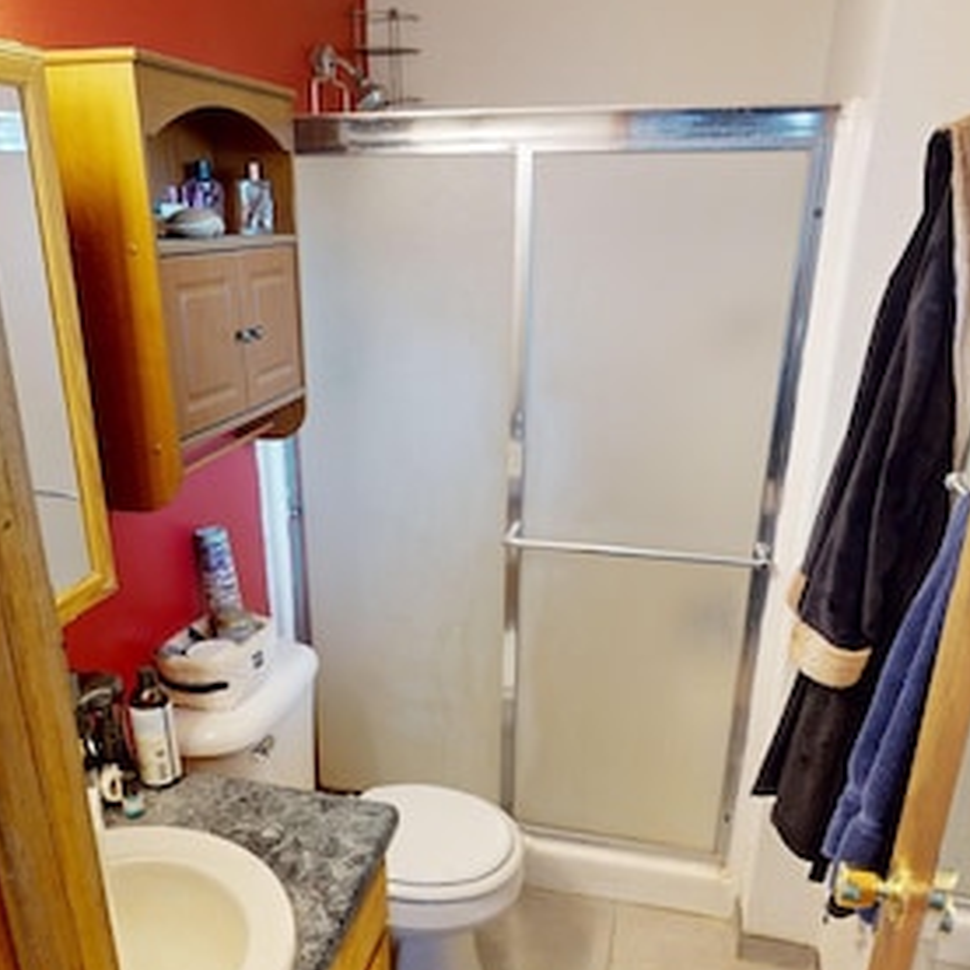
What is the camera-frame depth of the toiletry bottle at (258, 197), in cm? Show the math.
Edge pixels: (254, 159), (258, 235)
Actual size across the line of sight ~ 14.0 cm
Size in the image = sqrt((258 - 254)**2 + (235 - 159)**2) = 76 px
Focal length ~ 900 px
Depth = focal length * actual size / size in the image = 900 * 14.0 / 76 = 165.8 cm
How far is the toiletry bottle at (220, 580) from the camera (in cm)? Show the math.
Edge pixels: (202, 527), (235, 634)
Actual size across the line of sight ~ 23.9 cm
Size in the image = sqrt((235 - 202)**2 + (634 - 527)**2) = 112 px
Depth = focal length * actual size / size in the image = 900 * 23.9 / 112 = 192.1 cm
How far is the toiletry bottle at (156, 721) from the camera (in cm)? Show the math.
Edge pixels: (142, 668), (164, 788)
Actual size across the line of sight ~ 21.1 cm
Size in the image = sqrt((164 - 142)**2 + (788 - 668)**2) = 122 px
Depth = focal length * actual size / size in the image = 900 * 21.1 / 122 = 155.7 cm
